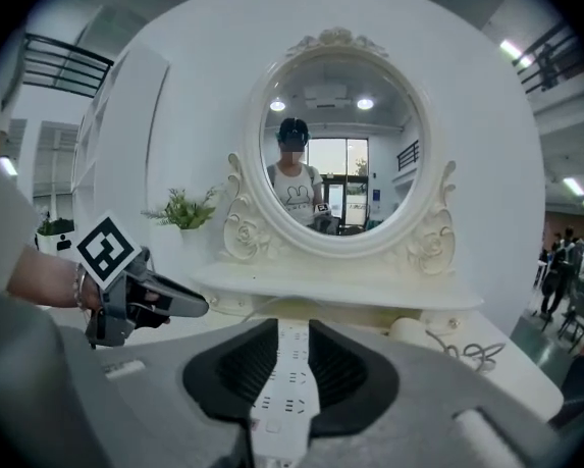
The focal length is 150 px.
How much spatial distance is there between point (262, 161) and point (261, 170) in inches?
1.26

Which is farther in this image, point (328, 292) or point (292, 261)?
point (292, 261)

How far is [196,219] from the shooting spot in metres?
0.409

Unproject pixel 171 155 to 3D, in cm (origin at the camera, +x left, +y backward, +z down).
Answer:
(48.7, -49.8, -32.5)

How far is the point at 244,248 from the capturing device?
1.423 ft

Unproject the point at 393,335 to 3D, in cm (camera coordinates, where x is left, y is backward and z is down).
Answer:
(-19.0, -21.9, 18.7)

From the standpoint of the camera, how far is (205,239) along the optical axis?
0.467 m

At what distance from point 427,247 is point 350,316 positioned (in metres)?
0.269

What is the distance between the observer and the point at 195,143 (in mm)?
459

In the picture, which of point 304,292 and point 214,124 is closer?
point 304,292

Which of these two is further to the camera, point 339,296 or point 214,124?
point 214,124

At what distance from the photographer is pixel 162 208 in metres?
0.337

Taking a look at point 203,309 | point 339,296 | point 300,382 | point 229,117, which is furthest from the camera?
point 229,117

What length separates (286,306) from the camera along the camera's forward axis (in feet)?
1.260

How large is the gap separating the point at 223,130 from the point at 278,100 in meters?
0.196

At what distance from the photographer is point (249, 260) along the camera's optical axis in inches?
17.21

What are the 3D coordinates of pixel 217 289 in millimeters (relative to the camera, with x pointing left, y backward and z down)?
(175, -328, 128)

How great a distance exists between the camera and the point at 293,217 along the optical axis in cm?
40.3

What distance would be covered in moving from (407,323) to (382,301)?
6.4cm

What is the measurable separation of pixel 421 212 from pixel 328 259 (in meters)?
0.265

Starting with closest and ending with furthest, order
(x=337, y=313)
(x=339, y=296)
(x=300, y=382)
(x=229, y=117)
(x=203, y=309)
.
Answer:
1. (x=300, y=382)
2. (x=203, y=309)
3. (x=339, y=296)
4. (x=337, y=313)
5. (x=229, y=117)

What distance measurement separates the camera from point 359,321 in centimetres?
31.9

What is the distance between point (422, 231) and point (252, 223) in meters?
0.451
